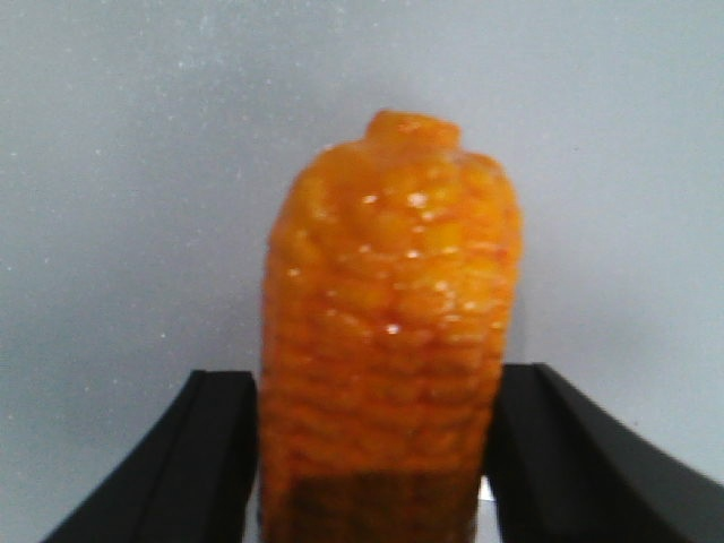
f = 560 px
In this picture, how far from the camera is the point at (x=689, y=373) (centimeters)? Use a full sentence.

In camera coordinates, the point at (x=689, y=373) has a depth of 13.4 centimetres.

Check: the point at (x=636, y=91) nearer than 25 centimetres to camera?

Yes.

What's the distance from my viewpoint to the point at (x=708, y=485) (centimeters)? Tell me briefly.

The depth at the point at (x=708, y=485) is 7.1 centimetres.

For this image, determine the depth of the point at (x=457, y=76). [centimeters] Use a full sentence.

The estimated depth of the point at (x=457, y=76) from the camera is 13.0 centimetres.

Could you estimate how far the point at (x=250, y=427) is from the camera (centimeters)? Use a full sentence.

The point at (x=250, y=427) lies at roughly 10.0 centimetres from the camera.

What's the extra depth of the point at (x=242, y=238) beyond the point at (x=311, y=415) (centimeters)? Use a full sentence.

The extra depth of the point at (x=242, y=238) over the point at (x=311, y=415) is 4.4 centimetres.

